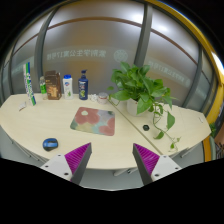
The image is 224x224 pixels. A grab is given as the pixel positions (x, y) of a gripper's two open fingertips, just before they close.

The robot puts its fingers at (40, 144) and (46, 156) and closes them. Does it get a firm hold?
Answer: No

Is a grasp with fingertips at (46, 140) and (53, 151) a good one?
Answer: Yes

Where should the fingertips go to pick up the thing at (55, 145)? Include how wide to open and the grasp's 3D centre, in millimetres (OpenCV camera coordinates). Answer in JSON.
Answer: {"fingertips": [[52, 137], [57, 150]], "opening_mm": 88, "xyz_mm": [-285, 158, 346]}

